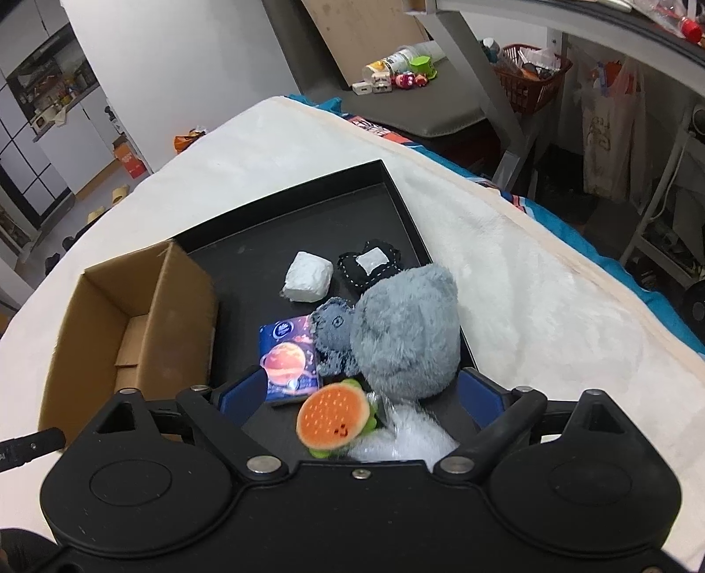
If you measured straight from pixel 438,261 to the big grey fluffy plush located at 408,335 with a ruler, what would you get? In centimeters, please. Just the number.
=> 12.9
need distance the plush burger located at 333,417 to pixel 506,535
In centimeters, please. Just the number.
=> 18.8
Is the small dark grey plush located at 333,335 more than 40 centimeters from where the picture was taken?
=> No
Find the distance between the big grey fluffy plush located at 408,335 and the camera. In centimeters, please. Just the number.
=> 19.0
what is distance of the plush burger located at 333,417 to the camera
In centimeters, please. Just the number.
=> 21.3
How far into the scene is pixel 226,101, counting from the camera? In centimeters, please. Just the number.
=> 127.9
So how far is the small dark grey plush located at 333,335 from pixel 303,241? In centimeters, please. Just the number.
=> 12.8
